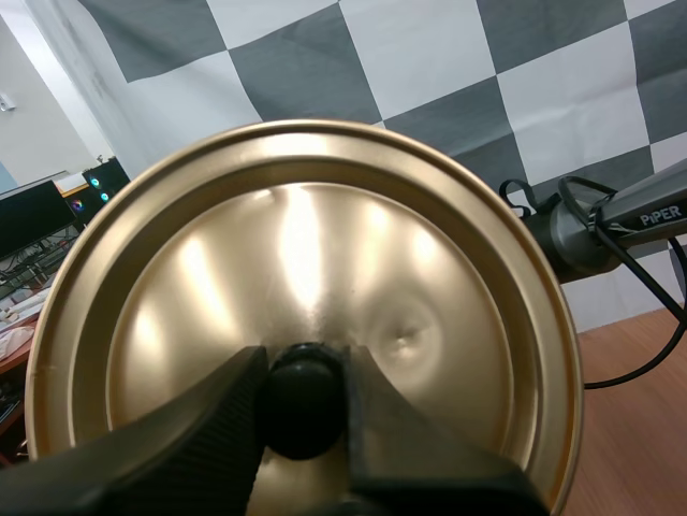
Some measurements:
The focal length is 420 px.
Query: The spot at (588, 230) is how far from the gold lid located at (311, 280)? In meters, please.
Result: Somewhere around 0.207 meters.
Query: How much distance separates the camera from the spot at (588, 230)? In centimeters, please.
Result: 26.6 centimeters, roughly.
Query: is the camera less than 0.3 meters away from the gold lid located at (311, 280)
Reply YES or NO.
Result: YES.
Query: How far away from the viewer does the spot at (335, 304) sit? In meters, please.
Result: 0.145 meters or so.
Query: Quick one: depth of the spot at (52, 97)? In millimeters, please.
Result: Somewhere near 3773 millimeters.
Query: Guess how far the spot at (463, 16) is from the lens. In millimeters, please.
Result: Estimated at 518 millimeters.
